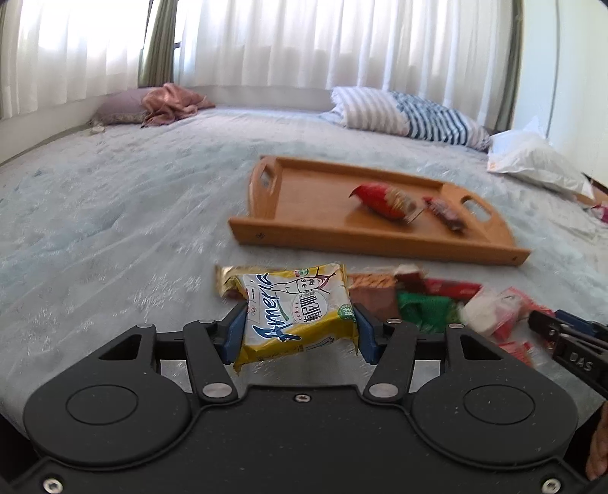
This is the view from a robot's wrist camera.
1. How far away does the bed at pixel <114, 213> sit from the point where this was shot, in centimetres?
approximately 29.2 cm
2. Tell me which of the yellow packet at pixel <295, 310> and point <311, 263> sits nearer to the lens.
the yellow packet at pixel <295, 310>
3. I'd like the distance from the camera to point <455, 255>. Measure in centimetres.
approximately 29.3 cm
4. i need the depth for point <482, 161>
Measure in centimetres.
approximately 105.7 cm
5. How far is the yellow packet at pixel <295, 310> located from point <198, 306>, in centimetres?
approximately 9.2 cm
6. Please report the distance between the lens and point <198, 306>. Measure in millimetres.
approximately 196 mm
